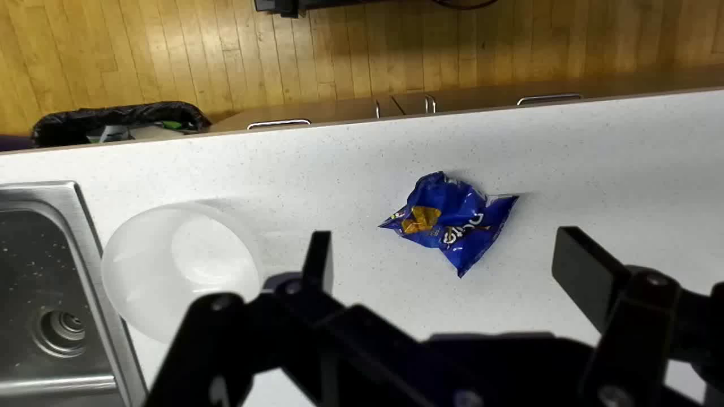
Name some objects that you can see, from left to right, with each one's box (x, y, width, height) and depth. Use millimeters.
- stainless steel sink: [0, 181, 146, 226], 677 mm
- trash bin: [31, 101, 180, 46], 940 mm
- white plastic bowl: [101, 202, 161, 141], 593 mm
- blue snack bag: [380, 171, 138, 107], 541 mm

